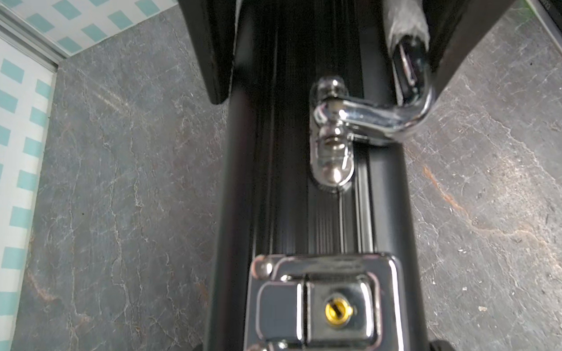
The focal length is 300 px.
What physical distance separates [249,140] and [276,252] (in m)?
0.034

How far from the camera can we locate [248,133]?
98mm

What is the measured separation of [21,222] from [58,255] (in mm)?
128

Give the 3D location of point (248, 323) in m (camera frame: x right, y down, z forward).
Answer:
(-0.007, 0.035, 0.074)

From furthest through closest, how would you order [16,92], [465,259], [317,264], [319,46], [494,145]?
1. [16,92]
2. [494,145]
3. [465,259]
4. [319,46]
5. [317,264]

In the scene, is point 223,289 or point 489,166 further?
point 489,166

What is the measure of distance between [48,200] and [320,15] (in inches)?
20.89

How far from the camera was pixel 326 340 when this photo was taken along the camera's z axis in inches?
2.63

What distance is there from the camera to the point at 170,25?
0.545 m

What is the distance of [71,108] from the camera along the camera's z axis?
0.560 metres

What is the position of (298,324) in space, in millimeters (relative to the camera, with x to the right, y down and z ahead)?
(5, 33, 69)

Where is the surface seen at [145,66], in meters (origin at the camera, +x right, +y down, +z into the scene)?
(-0.213, -0.163, 0.529)

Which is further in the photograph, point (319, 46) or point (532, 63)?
point (532, 63)

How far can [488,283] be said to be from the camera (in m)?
0.232

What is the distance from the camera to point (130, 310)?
0.367 meters

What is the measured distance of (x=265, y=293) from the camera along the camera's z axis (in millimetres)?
74

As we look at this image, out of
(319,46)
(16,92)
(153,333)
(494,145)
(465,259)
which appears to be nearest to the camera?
(319,46)

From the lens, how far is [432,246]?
0.261 m

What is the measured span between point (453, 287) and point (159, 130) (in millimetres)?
417

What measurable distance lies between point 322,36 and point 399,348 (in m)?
0.093

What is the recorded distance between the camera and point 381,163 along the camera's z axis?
8.7cm

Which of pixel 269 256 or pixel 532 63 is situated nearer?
pixel 269 256

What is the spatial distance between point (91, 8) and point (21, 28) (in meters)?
0.121
